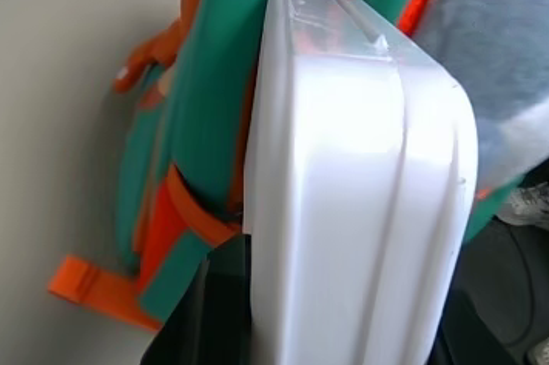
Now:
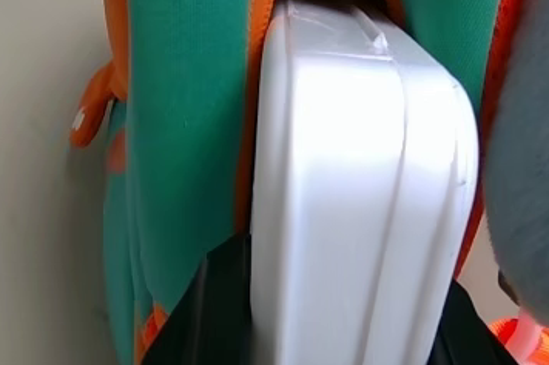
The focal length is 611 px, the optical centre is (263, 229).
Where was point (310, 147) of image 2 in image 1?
moved
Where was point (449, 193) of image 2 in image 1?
moved
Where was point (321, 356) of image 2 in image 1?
moved
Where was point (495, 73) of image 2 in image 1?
hidden
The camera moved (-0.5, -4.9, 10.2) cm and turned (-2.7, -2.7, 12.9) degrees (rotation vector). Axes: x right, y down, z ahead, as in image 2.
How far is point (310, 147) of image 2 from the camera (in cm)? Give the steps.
Match in image 1: it moved, so can't triangulate
Estimated depth: about 8.0 cm
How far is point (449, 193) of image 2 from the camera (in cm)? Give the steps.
Match in image 1: it moved, so can't triangulate
Estimated depth: about 8.3 cm
